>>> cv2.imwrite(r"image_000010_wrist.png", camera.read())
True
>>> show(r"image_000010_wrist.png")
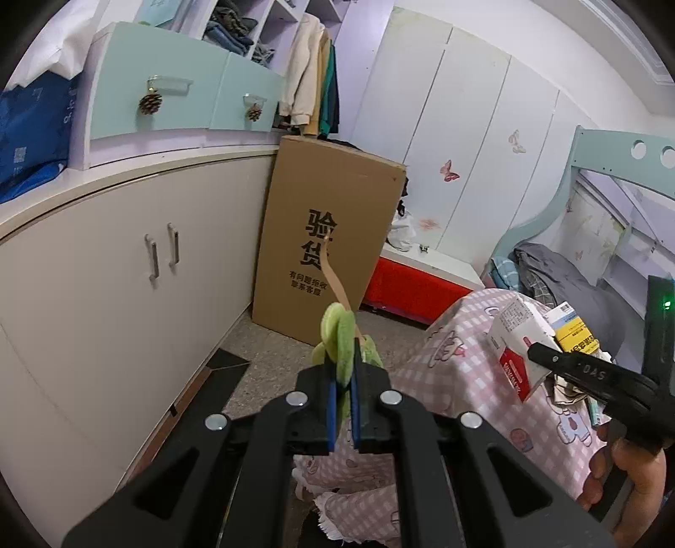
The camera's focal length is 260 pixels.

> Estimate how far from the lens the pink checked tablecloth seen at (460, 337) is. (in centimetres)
27.2cm
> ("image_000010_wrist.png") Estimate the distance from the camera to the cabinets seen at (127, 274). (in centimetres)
36.6cm
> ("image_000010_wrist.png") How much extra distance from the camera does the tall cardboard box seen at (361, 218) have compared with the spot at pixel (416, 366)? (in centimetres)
54.0cm
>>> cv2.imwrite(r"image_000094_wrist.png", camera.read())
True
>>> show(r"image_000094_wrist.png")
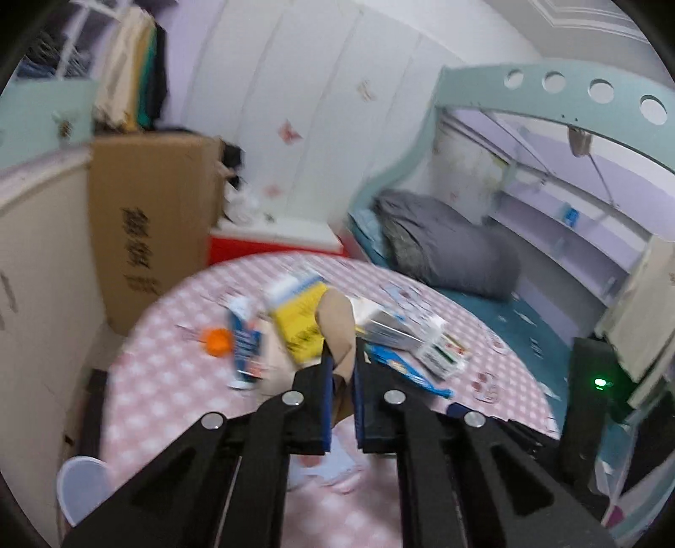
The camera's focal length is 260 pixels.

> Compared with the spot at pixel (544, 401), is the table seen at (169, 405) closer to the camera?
yep
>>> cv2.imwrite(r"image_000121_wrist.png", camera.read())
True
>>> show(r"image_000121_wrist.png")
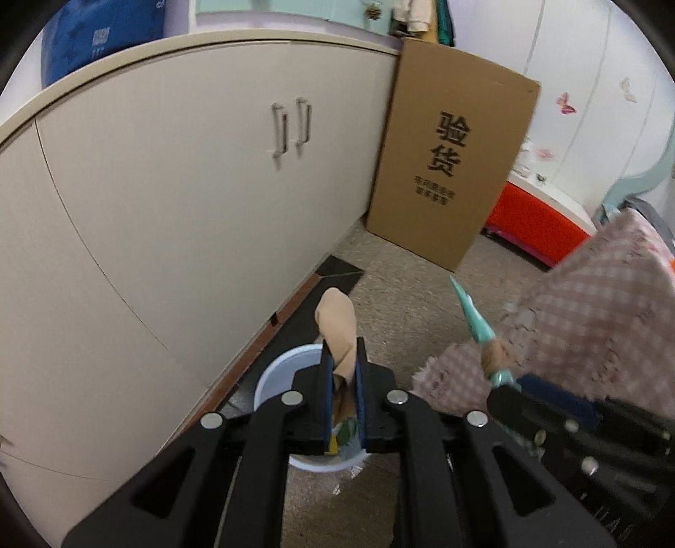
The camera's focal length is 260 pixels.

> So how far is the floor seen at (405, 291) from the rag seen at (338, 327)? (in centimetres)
85.2cm
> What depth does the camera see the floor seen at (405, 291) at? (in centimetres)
93.1cm
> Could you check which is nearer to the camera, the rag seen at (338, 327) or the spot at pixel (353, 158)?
the rag seen at (338, 327)
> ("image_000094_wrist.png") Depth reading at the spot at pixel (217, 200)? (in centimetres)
106.9cm
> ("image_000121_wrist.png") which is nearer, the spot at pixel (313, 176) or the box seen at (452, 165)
the spot at pixel (313, 176)
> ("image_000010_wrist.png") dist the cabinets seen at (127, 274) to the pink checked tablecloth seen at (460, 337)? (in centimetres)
55.1cm
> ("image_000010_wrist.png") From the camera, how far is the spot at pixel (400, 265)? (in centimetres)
130.2cm
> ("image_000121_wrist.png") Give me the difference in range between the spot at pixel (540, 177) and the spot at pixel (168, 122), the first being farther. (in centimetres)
81.7cm
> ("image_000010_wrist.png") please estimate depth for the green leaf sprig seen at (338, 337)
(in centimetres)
9.0cm
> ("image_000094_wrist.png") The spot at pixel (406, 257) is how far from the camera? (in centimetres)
110.8cm
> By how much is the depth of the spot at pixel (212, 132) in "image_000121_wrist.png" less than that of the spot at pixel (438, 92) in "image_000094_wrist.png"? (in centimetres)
93.5cm
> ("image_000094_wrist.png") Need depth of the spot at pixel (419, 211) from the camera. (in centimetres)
132.7cm
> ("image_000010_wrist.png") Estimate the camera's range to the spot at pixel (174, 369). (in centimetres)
61.8cm
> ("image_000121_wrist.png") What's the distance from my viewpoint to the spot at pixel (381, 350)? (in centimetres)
77.5cm
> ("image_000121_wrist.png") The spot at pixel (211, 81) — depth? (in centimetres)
22.3cm
